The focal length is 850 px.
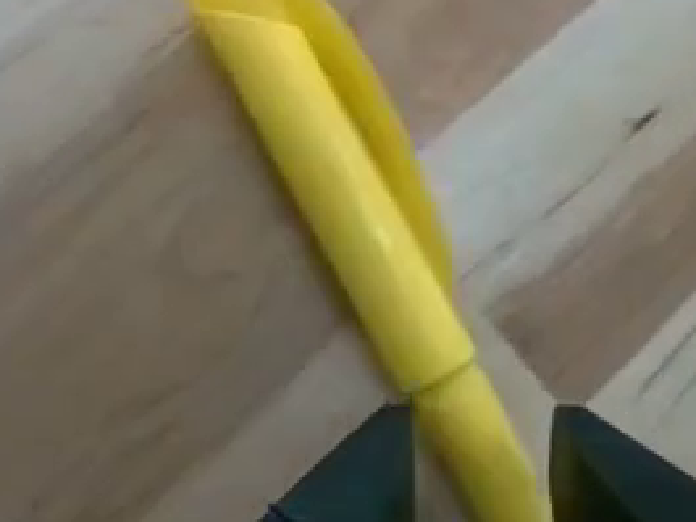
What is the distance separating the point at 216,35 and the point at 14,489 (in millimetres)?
61

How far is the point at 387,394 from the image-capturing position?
11.4cm

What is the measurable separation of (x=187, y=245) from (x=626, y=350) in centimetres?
6.5

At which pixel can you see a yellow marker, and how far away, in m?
(358,219), 0.109 m

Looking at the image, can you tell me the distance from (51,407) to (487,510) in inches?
2.23

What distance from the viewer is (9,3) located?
0.363ft

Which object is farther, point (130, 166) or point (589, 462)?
point (130, 166)

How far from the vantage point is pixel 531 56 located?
127 millimetres

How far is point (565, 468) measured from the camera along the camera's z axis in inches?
3.60

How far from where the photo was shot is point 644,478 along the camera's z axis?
79mm

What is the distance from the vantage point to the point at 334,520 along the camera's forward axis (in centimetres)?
7.3

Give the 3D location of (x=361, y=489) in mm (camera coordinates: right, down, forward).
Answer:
(1, 22, 79)

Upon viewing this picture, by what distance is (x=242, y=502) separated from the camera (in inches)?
4.23

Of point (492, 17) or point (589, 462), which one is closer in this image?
point (589, 462)

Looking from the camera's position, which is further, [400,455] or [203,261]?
[203,261]

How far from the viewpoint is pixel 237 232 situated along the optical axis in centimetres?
11.3

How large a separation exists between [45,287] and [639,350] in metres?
0.082

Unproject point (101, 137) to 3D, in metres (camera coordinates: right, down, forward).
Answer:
(-0.031, -0.015, 0.110)
